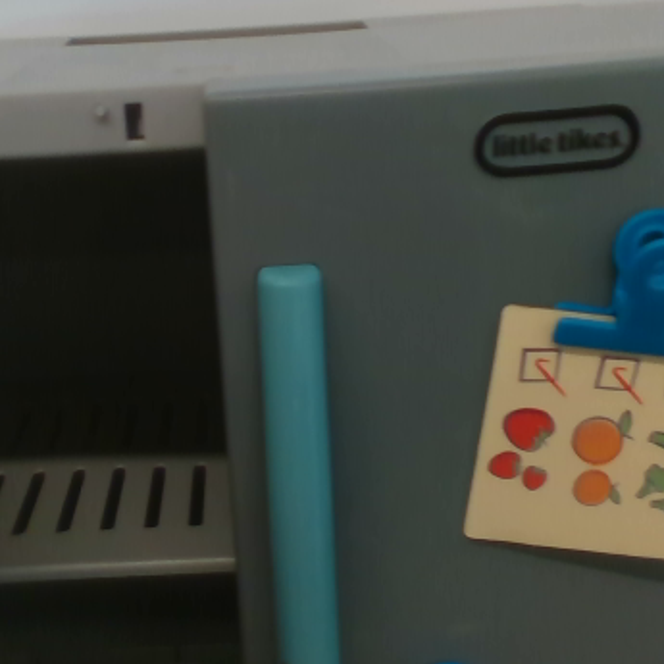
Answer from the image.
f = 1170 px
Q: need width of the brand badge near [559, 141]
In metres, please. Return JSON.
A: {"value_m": 0.016}
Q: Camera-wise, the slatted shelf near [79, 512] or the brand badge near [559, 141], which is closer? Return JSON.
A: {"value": "brand badge"}
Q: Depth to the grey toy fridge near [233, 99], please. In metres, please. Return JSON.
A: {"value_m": 0.317}
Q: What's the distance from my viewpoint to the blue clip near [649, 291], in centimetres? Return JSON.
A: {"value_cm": 31.8}
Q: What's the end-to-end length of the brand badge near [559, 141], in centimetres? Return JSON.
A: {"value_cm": 4.3}
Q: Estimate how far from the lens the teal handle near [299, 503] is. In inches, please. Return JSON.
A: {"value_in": 12.9}
